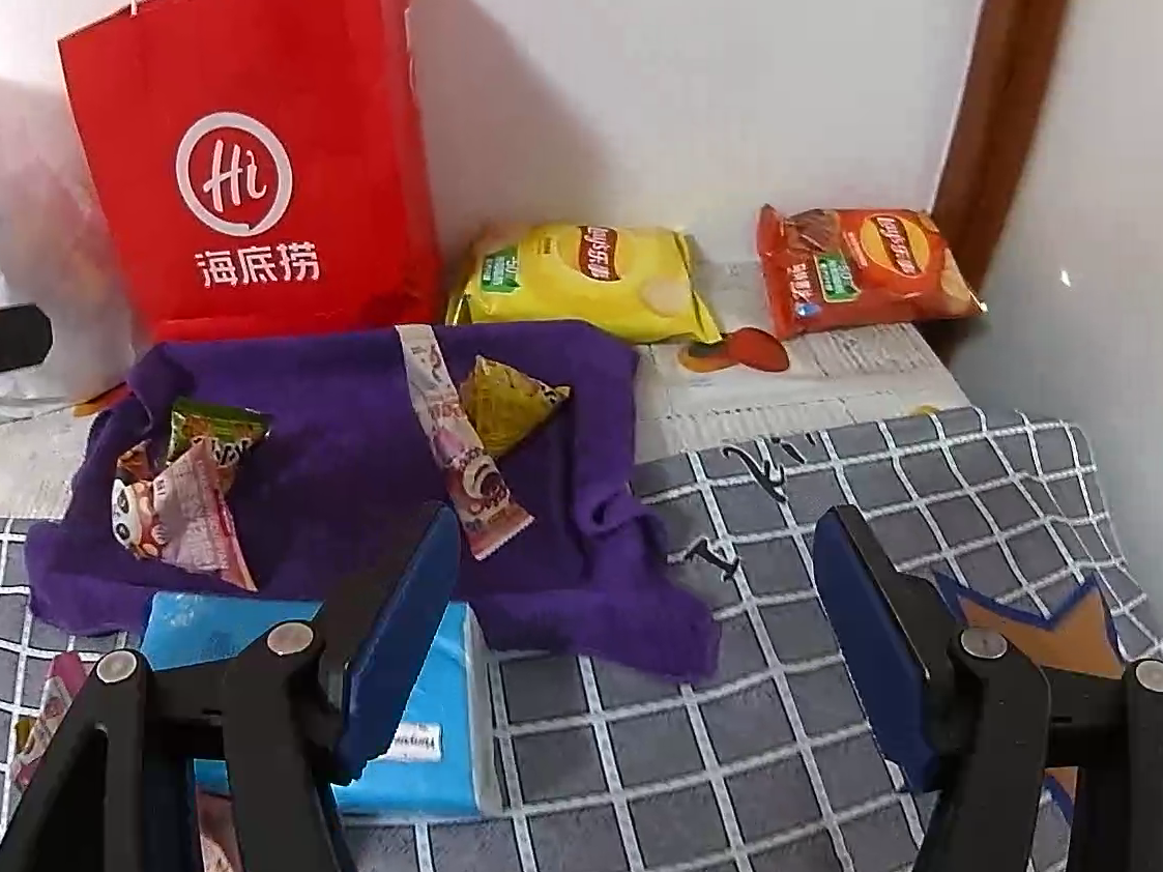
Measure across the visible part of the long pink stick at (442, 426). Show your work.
Real size ≈ 11.0 cm
Edge pixels: (403, 353), (506, 543)
Size in pixels = √((506 − 403)² + (543 − 353)²) = 216 px
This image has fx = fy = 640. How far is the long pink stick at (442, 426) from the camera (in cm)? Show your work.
Distance from the camera = focal length × real size / size in pixels = 640 × 11.0 / 216 = 32.6 cm
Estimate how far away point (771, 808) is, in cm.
21.4
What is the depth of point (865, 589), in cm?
8.1
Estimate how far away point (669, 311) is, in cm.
44.5
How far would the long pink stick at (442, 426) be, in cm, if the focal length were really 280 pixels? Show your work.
Distance from the camera = focal length × real size / size in pixels = 280 × 11.0 / 216 = 14.3 cm
